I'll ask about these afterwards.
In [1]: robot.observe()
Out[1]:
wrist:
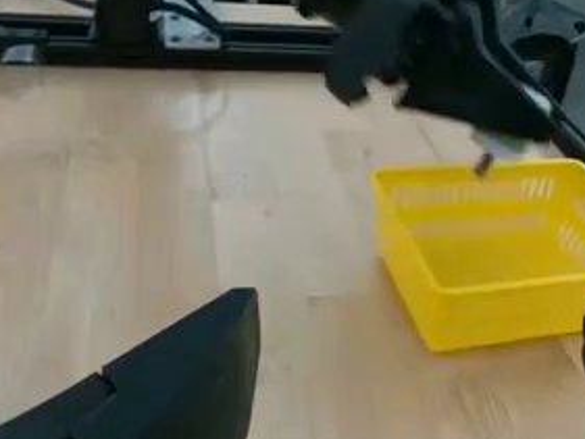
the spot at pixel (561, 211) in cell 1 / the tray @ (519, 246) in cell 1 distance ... 4 centimetres
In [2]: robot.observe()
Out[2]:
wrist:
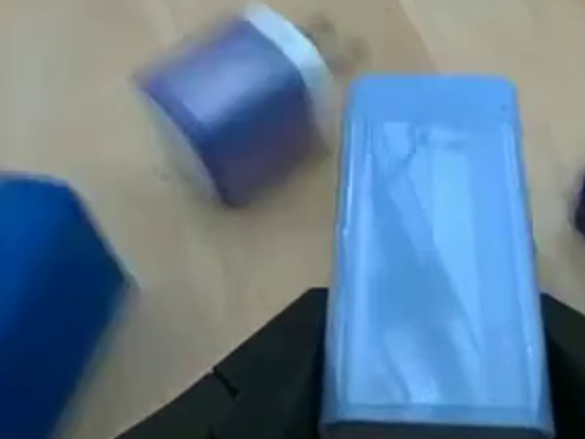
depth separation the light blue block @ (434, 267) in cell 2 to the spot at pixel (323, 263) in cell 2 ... 7 centimetres
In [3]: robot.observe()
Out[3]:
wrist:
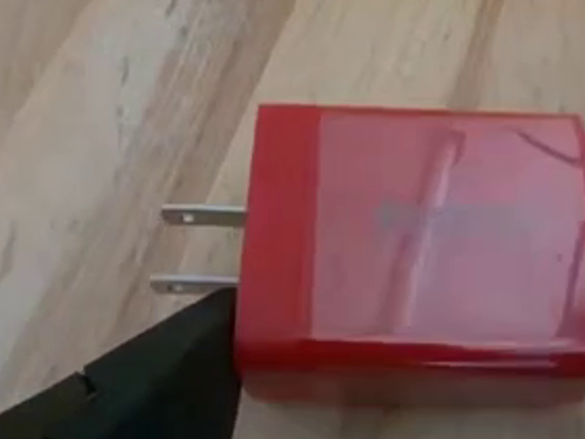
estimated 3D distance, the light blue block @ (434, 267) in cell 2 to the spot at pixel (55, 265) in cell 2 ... 7 centimetres
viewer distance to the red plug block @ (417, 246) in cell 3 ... 10 centimetres
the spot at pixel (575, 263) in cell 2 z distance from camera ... 14 centimetres
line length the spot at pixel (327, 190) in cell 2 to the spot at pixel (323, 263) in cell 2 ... 2 centimetres
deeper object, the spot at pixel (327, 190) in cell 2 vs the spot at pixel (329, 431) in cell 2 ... the spot at pixel (327, 190) in cell 2
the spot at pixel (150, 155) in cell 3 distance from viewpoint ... 14 centimetres
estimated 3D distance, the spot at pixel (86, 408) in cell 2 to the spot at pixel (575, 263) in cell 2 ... 10 centimetres
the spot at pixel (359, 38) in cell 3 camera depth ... 15 centimetres
